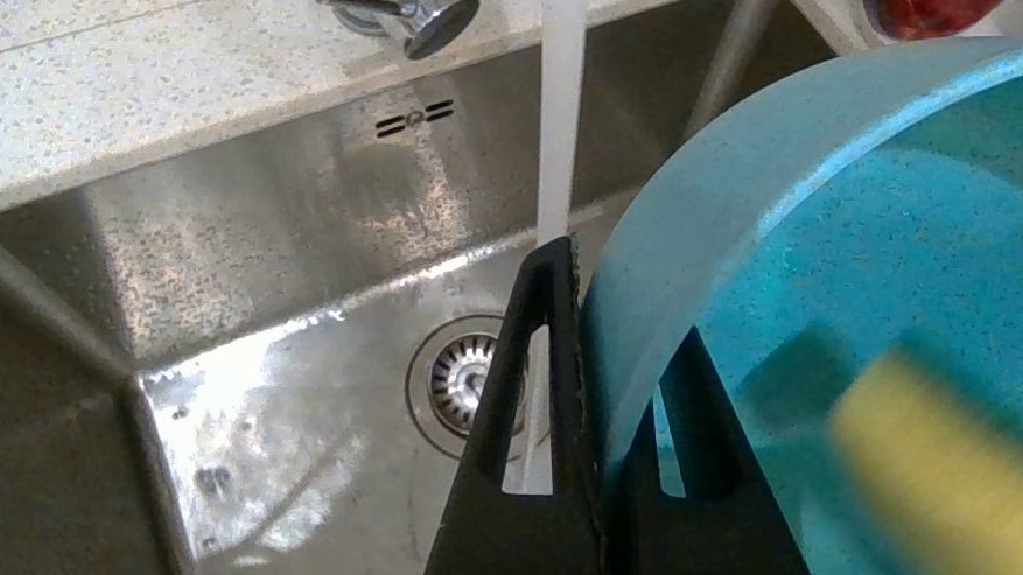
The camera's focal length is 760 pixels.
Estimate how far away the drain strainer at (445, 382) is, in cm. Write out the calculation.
Real size ≈ 9.7 cm
Opposite edges: (428, 440), (465, 317)
Size in the image = √((465 - 428)² + (440 - 317)²) = 128 px
Depth = focal length · real size / size in the image = 760 · 9.7 / 128 = 57.6 cm
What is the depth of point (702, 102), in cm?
56.0
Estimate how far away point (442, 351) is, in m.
0.57
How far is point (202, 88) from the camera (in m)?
0.44
